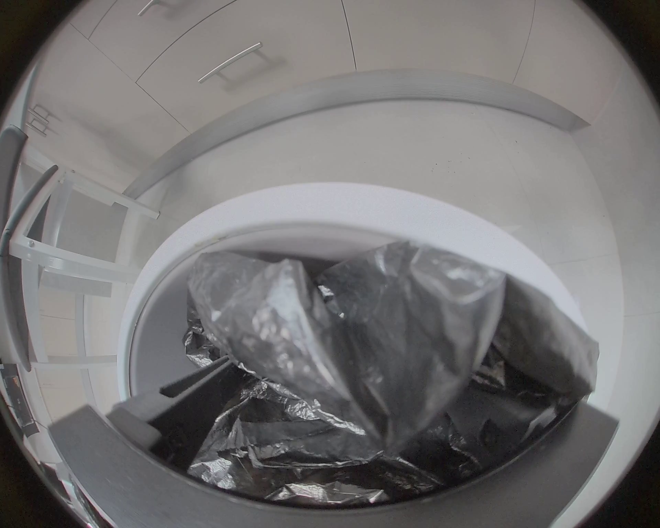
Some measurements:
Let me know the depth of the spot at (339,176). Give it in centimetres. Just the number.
31.8
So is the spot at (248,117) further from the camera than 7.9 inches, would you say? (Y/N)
Y.
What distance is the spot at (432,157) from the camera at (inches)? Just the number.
11.1
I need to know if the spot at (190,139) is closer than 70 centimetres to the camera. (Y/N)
Y.
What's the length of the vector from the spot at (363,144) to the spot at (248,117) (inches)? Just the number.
12.9
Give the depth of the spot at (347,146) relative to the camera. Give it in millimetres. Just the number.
331
